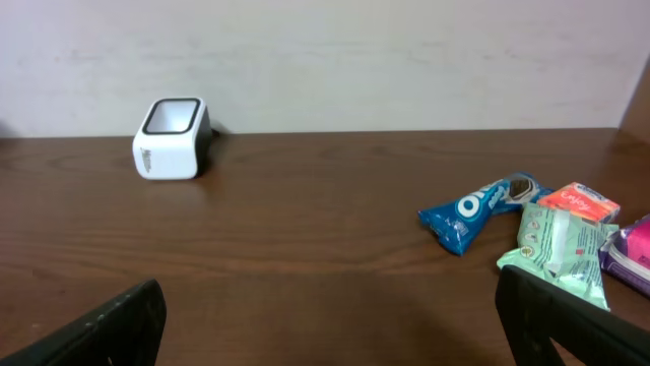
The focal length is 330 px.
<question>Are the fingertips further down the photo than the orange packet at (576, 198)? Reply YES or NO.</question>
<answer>YES</answer>
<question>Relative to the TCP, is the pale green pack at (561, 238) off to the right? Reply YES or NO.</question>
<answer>YES</answer>
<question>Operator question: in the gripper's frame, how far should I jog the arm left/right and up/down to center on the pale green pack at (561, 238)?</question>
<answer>right 22.1 centimetres and down 10.3 centimetres</answer>
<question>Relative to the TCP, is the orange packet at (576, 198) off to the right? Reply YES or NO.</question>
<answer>YES</answer>
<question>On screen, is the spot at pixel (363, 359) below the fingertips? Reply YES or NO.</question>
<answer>YES</answer>
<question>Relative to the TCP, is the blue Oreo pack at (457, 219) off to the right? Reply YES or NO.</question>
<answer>YES</answer>
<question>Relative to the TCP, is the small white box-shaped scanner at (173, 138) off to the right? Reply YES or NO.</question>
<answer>NO</answer>
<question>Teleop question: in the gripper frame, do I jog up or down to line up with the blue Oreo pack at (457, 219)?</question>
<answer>down</answer>
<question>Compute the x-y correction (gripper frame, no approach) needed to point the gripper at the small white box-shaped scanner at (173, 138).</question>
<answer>left 20.8 centimetres and down 6.3 centimetres</answer>
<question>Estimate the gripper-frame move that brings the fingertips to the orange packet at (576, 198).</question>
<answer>right 28.5 centimetres, down 9.9 centimetres and forward 25.8 centimetres</answer>
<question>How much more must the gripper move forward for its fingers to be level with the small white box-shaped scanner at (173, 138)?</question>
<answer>roughly 36.4 centimetres</answer>
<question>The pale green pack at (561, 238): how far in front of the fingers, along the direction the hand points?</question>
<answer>roughly 18.4 centimetres</answer>
